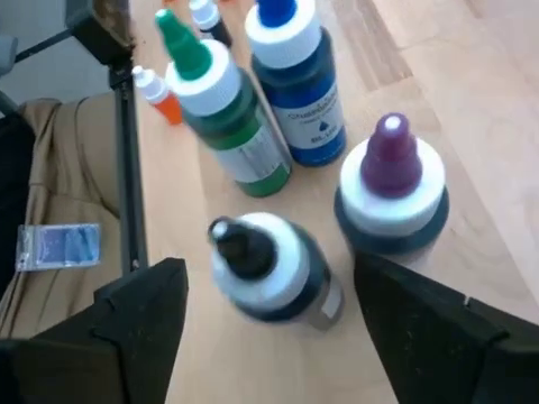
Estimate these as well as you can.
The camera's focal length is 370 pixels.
(1) Along the viewing direction, how far away is the black-capped bottle at <272, 269>? Round it.
Solution: roughly 11 cm
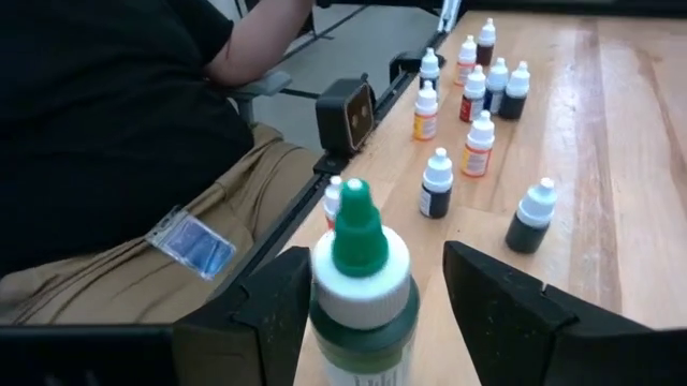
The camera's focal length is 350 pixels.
(2) Along the viewing direction, how far away is the green-capped bottle at <360, 290>? Round it.
Solution: roughly 9 cm
